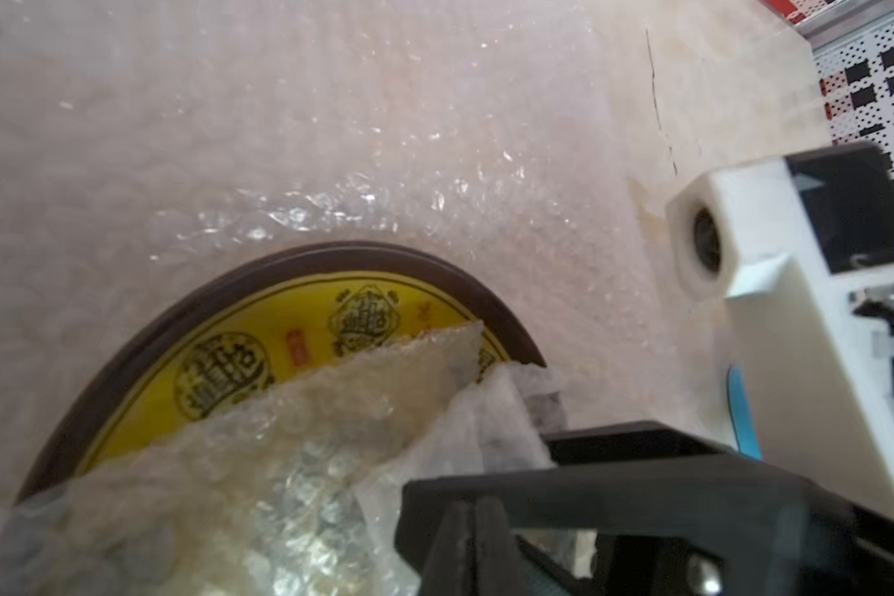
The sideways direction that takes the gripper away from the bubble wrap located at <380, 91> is right.
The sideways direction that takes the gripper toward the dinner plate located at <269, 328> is left.
